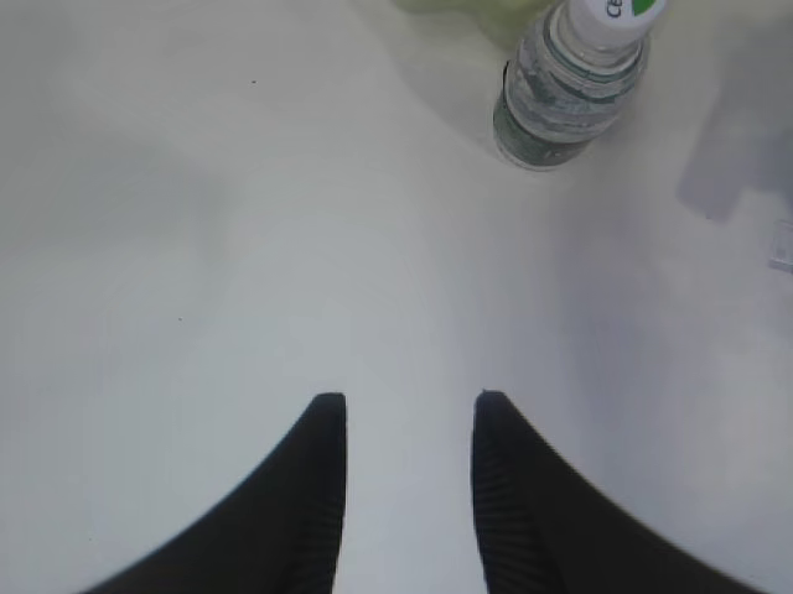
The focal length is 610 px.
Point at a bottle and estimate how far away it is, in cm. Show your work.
Location: (574, 73)
Opposite edges: (518, 45), (628, 100)
Span in pixels = √((628 - 518)² + (100 - 45)²) = 123 px
Real span ≈ 5.5 cm
Depth = focal length × real span / span in pixels = 610 × 5.5 / 123 = 27.3 cm
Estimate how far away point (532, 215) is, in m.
0.386
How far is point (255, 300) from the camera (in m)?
0.399
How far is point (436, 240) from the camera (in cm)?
39.0
